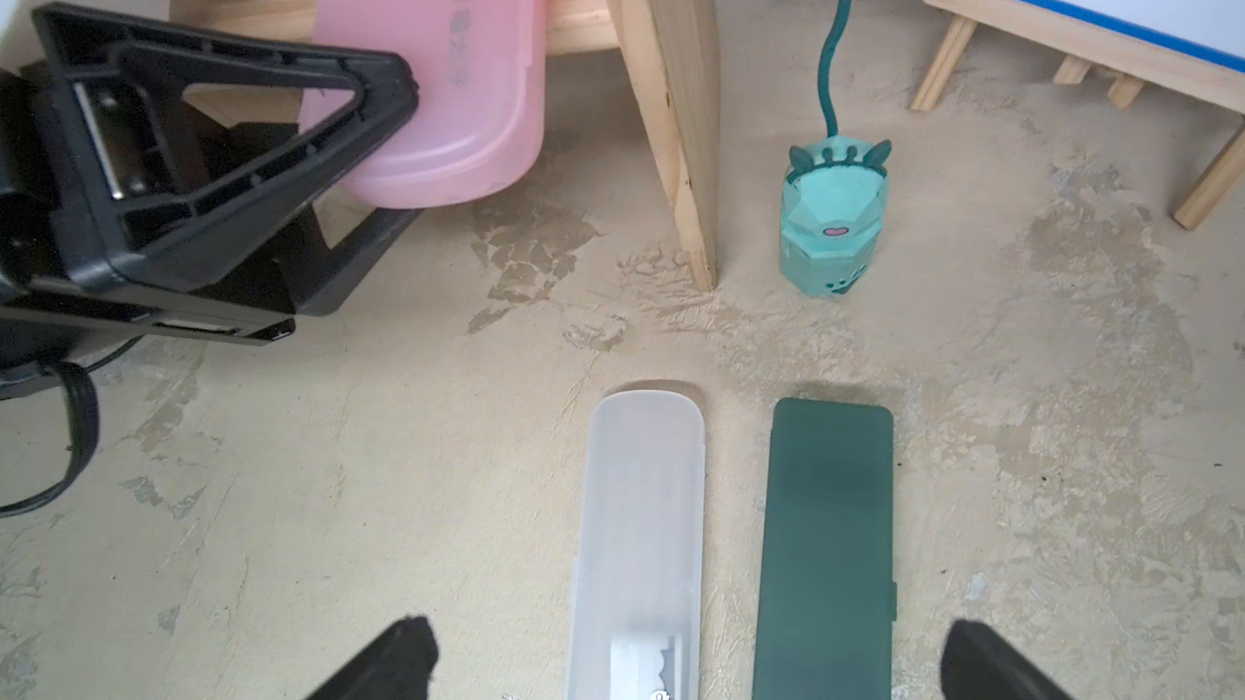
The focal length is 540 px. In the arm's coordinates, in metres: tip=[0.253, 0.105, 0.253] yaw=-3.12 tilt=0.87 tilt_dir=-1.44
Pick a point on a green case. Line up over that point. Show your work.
Green case: pixel (827, 556)
Where the gripper would land: (745, 611)
Offset right in the picture ≈ 0.047 m
Offset up in the picture ≈ 0.028 m
Picture right, in the arm's axes = (cos(yaw), sin(yaw)) = (cos(-3.12), sin(-3.12)) = (-1.000, -0.022)
Picture up, in the arm's axes = (-sin(yaw), cos(yaw)) = (0.022, -1.000)
Move = offset right · picture right + offset up · picture up = 0.047 · (-1.000, -0.022) + 0.028 · (0.022, -1.000) = (-0.046, -0.029) m
Goal = tip + move = (0.253, 0.105) + (-0.046, -0.029) = (0.207, 0.076) m
Distance to move = √((-0.046)² + (-0.029)²) = 0.054 m
Lined up already (within 0.02 m)? 0.054 ≥ 0.02, so no
